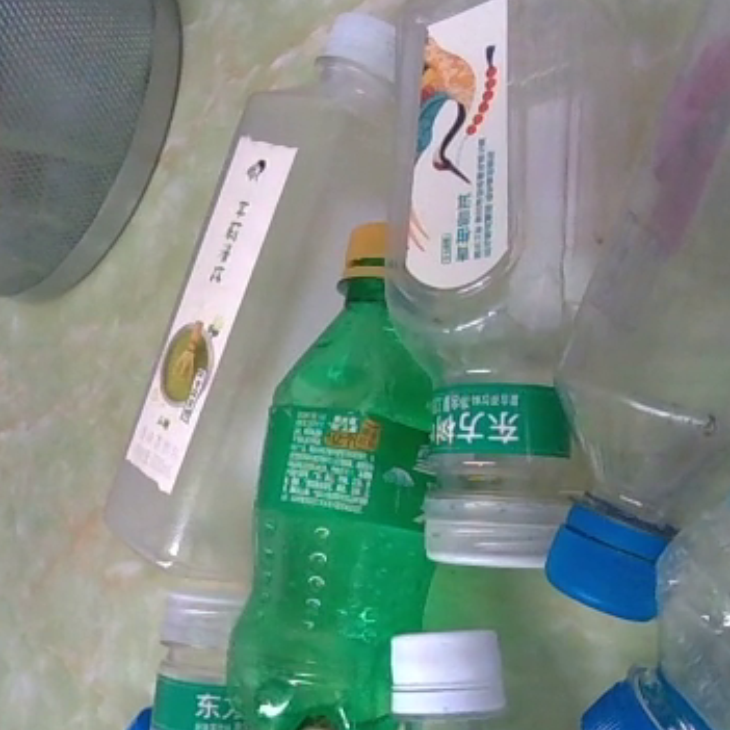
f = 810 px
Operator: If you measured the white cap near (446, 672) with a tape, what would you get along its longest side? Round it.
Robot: About 3 cm.
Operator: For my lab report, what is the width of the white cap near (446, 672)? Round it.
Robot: About 2 cm.
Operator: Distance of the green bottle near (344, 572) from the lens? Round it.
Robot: About 23 cm.
